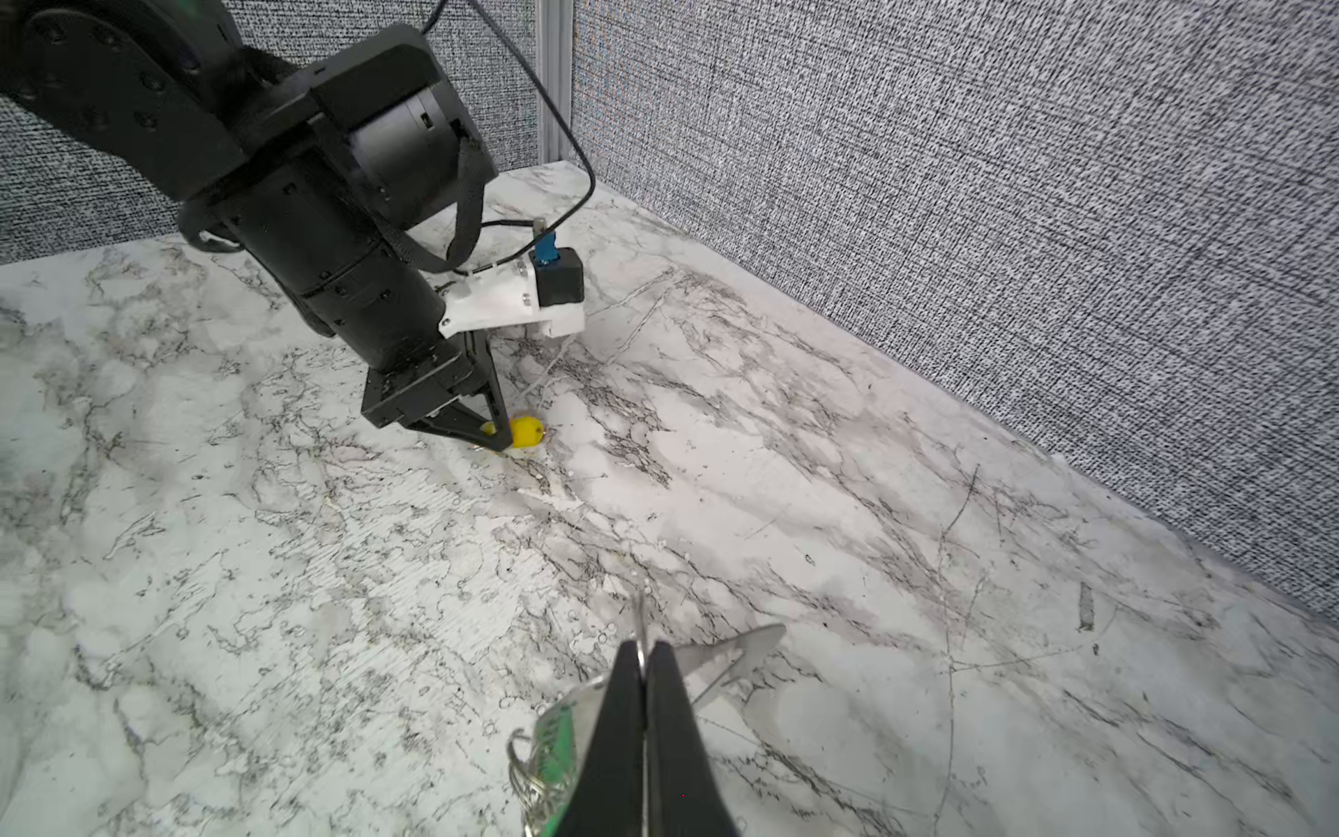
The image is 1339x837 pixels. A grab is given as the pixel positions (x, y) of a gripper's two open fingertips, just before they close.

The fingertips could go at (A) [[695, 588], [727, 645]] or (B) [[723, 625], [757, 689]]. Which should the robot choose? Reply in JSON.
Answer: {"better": "B", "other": "slips"}

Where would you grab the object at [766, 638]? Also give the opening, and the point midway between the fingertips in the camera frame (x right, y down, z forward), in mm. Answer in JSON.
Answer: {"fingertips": [[711, 614], [757, 710]], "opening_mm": 54, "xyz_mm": [50, 144, 279]}

